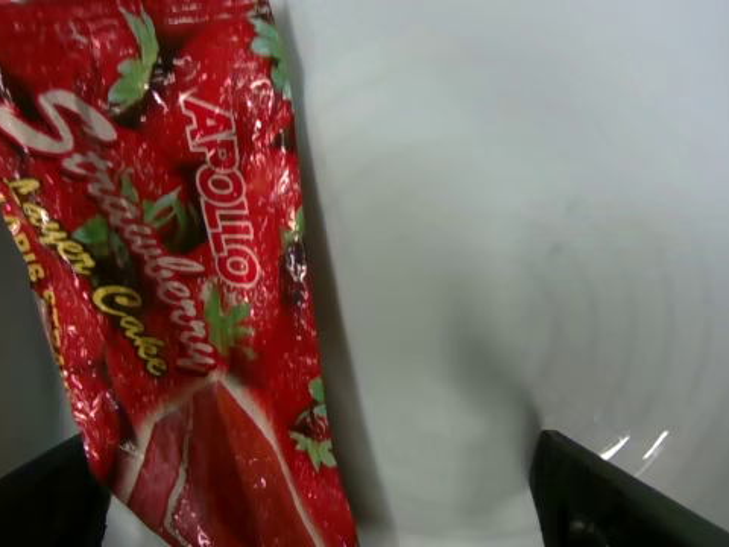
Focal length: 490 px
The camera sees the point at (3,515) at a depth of 2.3 inches.
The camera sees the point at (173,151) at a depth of 3.2 inches.
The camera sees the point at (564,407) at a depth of 4.1 inches.
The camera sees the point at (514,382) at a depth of 4.0 inches.
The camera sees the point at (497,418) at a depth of 4.1 inches.
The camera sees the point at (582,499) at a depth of 3.2 inches.
